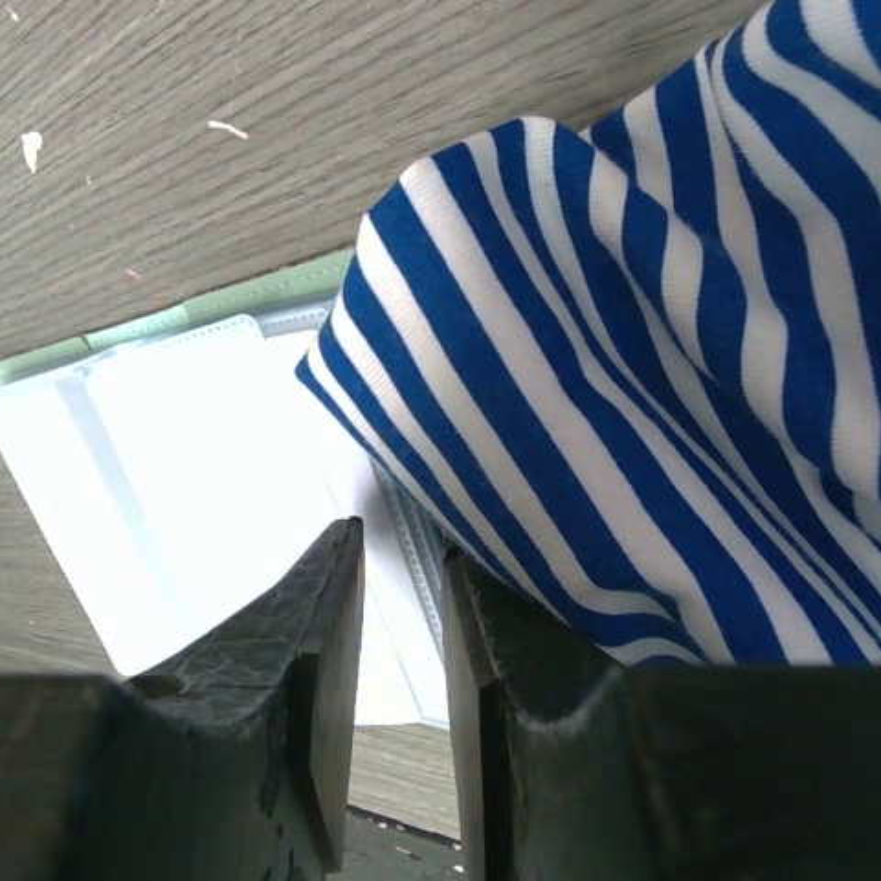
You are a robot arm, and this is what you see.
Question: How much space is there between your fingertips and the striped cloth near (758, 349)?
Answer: 8.2 centimetres

